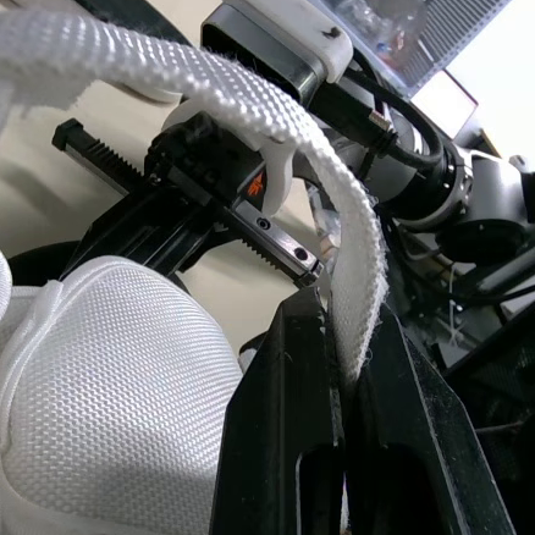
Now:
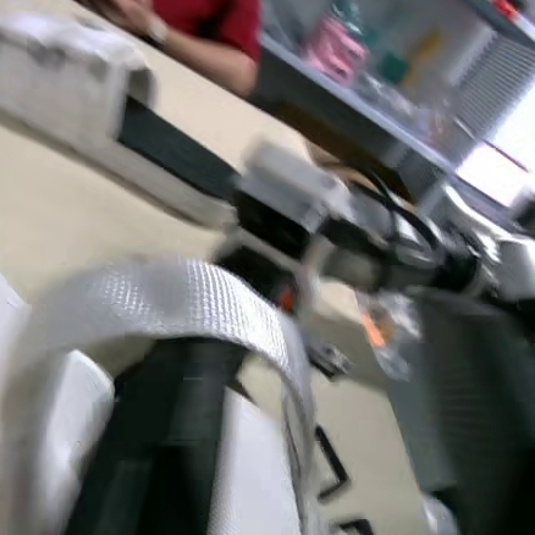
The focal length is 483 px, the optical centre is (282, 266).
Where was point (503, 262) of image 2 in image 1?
[475, 177]
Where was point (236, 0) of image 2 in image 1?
out of view
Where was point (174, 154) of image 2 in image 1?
[111, 1]
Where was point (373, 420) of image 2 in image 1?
hidden
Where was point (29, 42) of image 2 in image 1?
out of view
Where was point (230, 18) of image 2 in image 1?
out of view
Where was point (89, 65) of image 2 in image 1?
out of view
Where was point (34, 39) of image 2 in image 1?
out of view
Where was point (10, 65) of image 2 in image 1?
out of view
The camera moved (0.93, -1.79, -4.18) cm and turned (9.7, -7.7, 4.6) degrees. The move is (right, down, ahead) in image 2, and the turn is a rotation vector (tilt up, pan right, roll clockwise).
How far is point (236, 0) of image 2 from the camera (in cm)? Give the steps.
In image 1: out of view, so can't triangulate
Depth ≈ 95.4 cm
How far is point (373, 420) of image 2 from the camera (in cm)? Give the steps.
In image 1: hidden, so can't triangulate
Depth ≈ 33.1 cm
